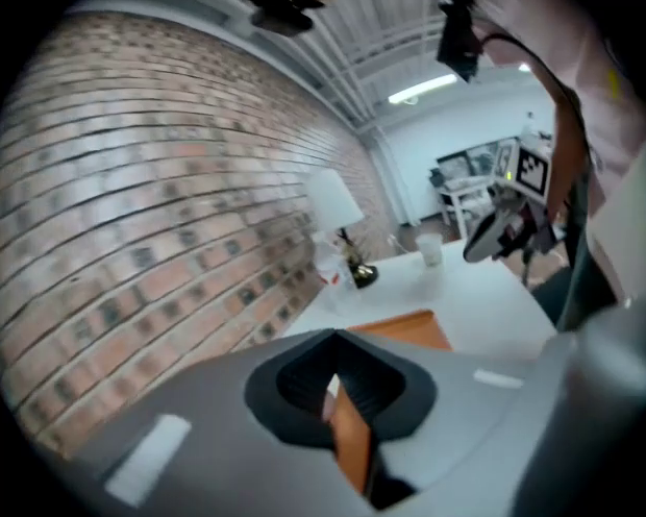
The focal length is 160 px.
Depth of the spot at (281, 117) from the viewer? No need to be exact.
approx. 71 cm

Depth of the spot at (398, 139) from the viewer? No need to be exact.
approx. 282 cm

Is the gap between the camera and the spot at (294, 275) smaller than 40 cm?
no

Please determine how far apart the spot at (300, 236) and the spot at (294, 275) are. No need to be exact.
approx. 17 cm

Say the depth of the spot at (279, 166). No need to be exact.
approx. 60 cm

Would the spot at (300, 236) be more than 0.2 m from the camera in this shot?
yes

